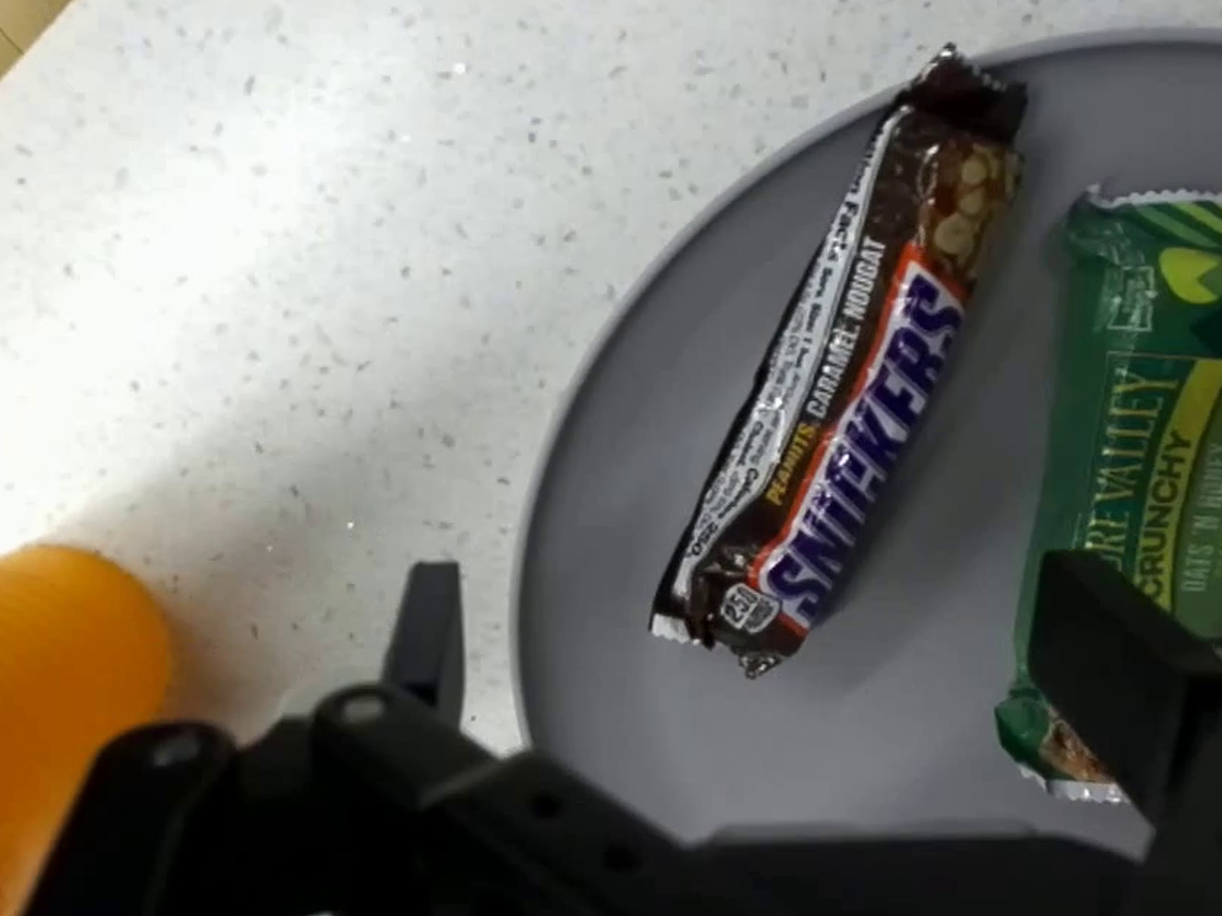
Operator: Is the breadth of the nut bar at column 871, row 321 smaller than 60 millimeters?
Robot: Yes
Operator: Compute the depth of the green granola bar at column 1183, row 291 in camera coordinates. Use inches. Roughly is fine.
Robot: Approx. 8 inches
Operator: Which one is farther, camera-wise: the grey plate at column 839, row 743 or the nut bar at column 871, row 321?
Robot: The grey plate
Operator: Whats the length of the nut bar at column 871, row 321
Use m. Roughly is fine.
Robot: Approx. 0.13 meters
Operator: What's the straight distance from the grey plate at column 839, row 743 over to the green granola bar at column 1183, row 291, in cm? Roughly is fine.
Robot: Approx. 13 centimeters
